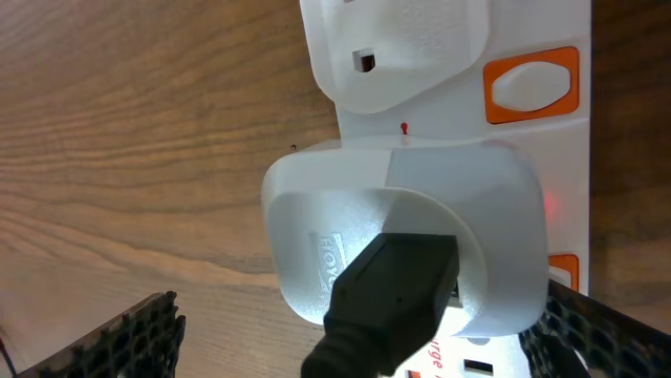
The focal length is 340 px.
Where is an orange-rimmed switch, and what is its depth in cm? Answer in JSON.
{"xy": [529, 86], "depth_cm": 8.1}
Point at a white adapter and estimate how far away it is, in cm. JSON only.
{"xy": [336, 226], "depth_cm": 7.6}
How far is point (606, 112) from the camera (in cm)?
9.5
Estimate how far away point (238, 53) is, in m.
0.14
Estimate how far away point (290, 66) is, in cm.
13.5
